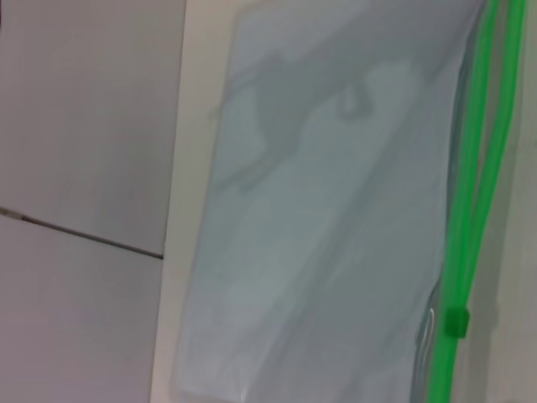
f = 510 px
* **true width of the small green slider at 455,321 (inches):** 0.4
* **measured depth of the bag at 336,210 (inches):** 13.0
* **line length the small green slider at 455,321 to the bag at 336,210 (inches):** 4.1
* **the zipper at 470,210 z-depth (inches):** 10.6
